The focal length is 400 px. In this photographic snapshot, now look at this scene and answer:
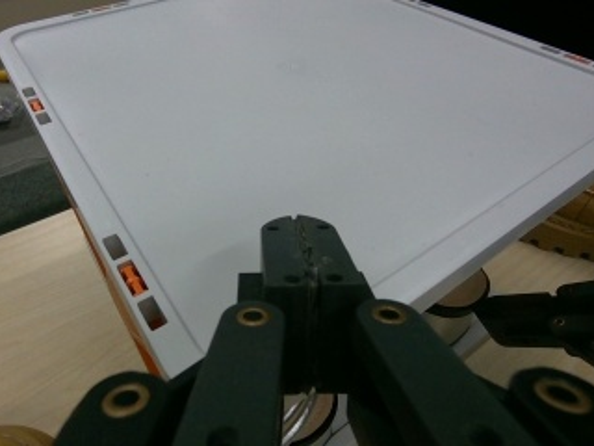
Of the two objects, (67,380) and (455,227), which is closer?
(455,227)

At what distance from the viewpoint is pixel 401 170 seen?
0.15 m

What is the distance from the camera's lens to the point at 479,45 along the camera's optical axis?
8.84 inches

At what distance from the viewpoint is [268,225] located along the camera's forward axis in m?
0.10

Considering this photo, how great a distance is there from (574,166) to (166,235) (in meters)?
0.14

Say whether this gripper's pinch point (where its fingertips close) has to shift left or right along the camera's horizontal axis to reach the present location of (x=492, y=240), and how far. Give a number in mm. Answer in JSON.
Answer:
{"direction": "right", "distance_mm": 57}

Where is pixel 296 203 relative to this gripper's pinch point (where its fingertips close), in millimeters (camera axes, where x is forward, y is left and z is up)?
(6, 0, 13)

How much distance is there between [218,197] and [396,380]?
0.271 feet

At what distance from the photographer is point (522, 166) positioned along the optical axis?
15.2 centimetres

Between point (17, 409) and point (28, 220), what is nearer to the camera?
point (17, 409)

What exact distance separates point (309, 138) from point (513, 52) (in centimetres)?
13.5

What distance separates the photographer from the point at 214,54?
0.20m

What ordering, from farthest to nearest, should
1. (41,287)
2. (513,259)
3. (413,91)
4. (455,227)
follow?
(513,259) → (41,287) → (413,91) → (455,227)

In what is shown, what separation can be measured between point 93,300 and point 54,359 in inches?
1.94

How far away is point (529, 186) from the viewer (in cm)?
14.2

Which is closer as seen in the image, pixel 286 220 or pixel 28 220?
pixel 286 220

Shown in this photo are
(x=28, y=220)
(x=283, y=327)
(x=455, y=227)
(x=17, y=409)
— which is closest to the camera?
(x=283, y=327)

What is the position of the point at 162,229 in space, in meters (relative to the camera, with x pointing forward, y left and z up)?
(0.120, 0.041, -0.002)

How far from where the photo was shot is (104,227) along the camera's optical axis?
4.64 inches

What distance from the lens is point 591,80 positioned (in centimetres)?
20.0

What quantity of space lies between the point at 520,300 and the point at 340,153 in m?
0.15

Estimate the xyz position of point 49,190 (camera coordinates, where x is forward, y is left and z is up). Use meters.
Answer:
(1.245, 0.808, 0.106)

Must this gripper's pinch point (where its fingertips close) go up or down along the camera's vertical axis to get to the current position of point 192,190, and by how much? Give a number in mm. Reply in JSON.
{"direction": "up", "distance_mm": 19}

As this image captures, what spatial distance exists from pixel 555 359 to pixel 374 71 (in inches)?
9.39

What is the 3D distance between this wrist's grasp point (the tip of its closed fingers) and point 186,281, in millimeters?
33

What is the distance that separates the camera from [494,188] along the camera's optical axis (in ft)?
0.47

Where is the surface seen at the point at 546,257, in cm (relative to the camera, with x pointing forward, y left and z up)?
(35.8, -21.0, -2.9)
